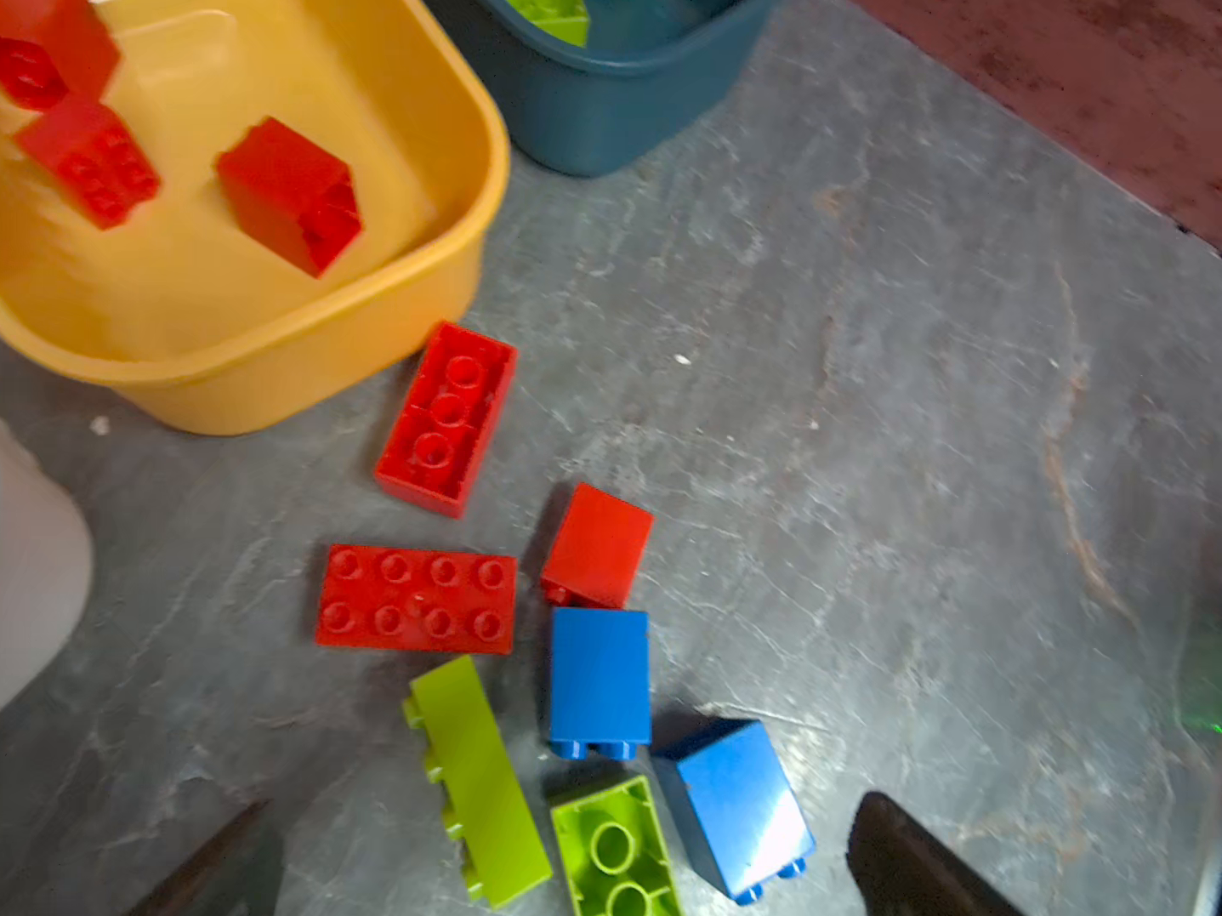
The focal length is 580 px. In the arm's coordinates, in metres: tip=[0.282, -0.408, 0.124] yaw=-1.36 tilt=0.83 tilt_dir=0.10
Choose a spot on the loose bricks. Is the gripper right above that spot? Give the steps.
Loose bricks: at (598, 676)
Spot straight below the gripper: (525, 780)
Offset right in the image ≈ 0.021 m
Offset up in the image ≈ 0.029 m
Image right, in the arm's axes = (cos(yaw), sin(yaw)) = (cos(-1.36), sin(-1.36)) = (0.209, -0.978)
Image up, in the arm's axes = (-sin(yaw), cos(yaw)) = (0.978, 0.209)
Move = offset right × image right + offset up × image up = 0.021 × (0.209, -0.978) + 0.029 × (0.978, 0.209) = (0.033, -0.014) m
New position = tip + move = (0.282, -0.408) + (0.033, -0.014) = (0.315, -0.422) m
Distance to move = √(0.033² + (-0.014)²) = 0.036 m
Lined up (within 0.02 m)? 0.036 ≥ 0.02, so no
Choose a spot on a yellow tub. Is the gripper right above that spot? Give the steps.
Yellow tub: at (491, 154)
Spot straight below the gripper: (525, 780)
Offset right in the image ≈ -0.018 m
Offset up in the image ≈ 0.186 m
Image right, in the arm's axes = (cos(yaw), sin(yaw)) = (cos(-1.36), sin(-1.36)) = (0.209, -0.978)
Image up, in the arm's axes = (-sin(yaw), cos(yaw)) = (0.978, 0.209)
Move = offset right × image right + offset up × image up = -0.018 × (0.209, -0.978) + 0.186 × (0.978, 0.209) = (0.178, 0.056) m
New position = tip + move = (0.282, -0.408) + (0.178, 0.056) = (0.460, -0.352) m
Distance to move = √(0.178² + 0.056²) = 0.187 m
Lined up (within 0.02 m)? 0.187 ≥ 0.02, so no
